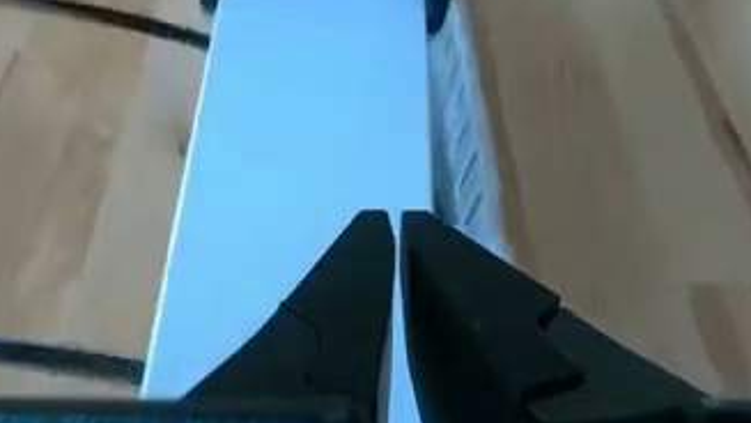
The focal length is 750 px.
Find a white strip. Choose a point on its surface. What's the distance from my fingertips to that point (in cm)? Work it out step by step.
Where the fingertips would meet: pixel (388, 242), depth ≈ 11.0 cm
White strip: pixel (311, 141), depth ≈ 14.9 cm
Forward = object depth - fingertip depth = 14.9 - 11.0 = 3.9 cm
Right of the fingertips ≈ -1.2 cm
Down from the fingertips ≈ -1.3 cm
Total distance = sqrt(forward^2 + right^2 + down^2) = sqrt(3.9^2 + (-1.2)^2 + (-1.3)^2) = 4.3 cm
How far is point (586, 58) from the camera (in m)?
0.295
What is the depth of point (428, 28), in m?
0.179
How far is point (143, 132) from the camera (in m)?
0.247
